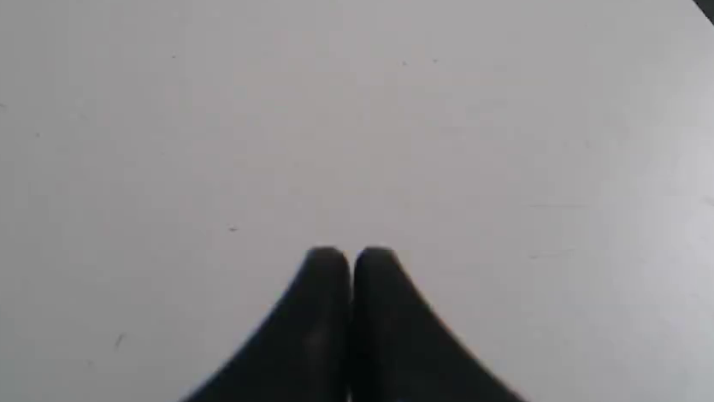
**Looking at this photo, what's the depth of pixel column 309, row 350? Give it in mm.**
86

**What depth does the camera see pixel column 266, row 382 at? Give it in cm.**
7.8

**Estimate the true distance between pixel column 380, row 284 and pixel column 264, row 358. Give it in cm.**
2.5

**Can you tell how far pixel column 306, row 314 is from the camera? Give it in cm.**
9.5

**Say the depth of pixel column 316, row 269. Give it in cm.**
11.1

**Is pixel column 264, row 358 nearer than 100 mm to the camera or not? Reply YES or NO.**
YES

